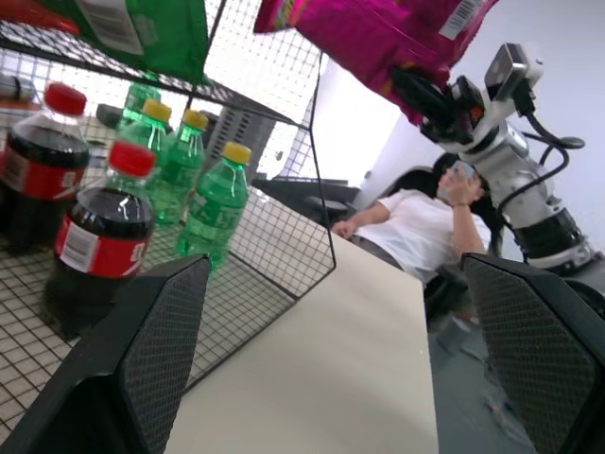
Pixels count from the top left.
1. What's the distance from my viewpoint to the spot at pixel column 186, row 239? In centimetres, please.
41.4 centimetres.
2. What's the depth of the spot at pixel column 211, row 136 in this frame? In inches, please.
25.8 inches.
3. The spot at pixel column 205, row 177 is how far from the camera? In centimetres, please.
39.7 centimetres.
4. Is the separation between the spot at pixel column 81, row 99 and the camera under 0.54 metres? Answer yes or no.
Yes.
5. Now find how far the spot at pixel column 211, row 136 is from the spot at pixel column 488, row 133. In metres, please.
0.451 metres.
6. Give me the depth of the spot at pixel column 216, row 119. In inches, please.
25.7 inches.
